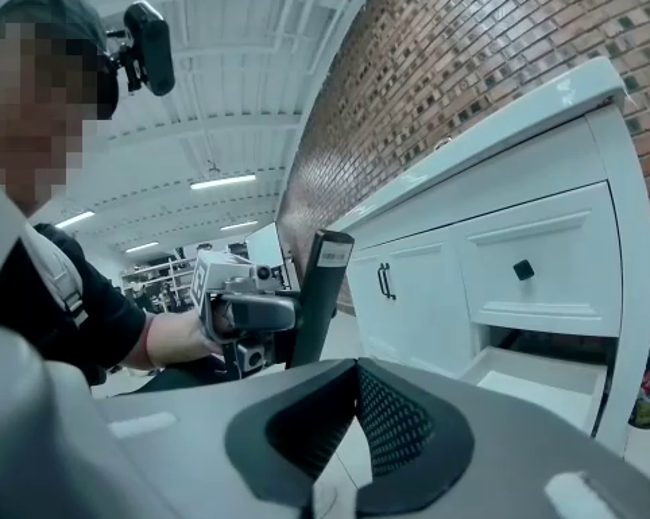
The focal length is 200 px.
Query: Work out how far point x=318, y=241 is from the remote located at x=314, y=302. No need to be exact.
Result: 5 cm.
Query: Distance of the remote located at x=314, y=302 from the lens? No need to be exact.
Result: 17 cm.
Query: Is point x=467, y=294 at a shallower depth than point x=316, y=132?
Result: Yep.
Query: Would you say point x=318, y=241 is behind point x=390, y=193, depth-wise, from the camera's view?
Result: Nope.
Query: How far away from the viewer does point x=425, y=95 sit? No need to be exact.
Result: 83 cm.
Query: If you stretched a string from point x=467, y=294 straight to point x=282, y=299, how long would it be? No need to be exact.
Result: 40 cm.
